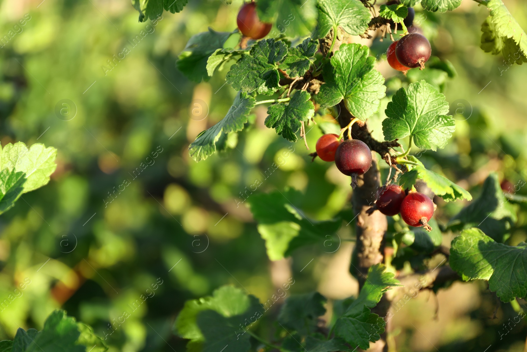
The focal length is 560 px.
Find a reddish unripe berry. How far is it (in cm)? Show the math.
Position in the image: (417, 209)
Edges: (410, 192), (428, 230)
Size in pixels = sqrt((428 - 410)^2 + (230 - 192)^2) = 42 px
True size: about 1.5 cm
Depth = focal length * true size / size in pixels = 560 * 1.5 / 42 = 20.0 cm
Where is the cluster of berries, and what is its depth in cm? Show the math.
Position in the image: (390, 193)
Edges: (321, 137), (431, 228)
Size in pixels = sqrt((431 - 321)^2 + (228 - 137)^2) = 143 px
True size: about 5.2 cm
Depth = focal length * true size / size in pixels = 560 * 5.2 / 143 = 20.4 cm
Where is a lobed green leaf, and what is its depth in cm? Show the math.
Position in the image: (352, 81)
Edges: (343, 44), (362, 120)
Size in pixels = sqrt((362 - 343)^2 + (120 - 44)^2) = 78 px
True size: about 2.8 cm
Depth = focal length * true size / size in pixels = 560 * 2.8 / 78 = 20.1 cm
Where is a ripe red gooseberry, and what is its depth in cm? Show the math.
Position in the image: (353, 159)
Edges: (352, 139), (354, 187)
Size in pixels = sqrt((354 - 352)^2 + (187 - 139)^2) = 48 px
True size: about 1.7 cm
Depth = focal length * true size / size in pixels = 560 * 1.7 / 48 = 19.8 cm
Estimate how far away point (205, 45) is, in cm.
25.3
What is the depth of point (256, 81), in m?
0.200
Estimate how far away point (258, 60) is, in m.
0.201
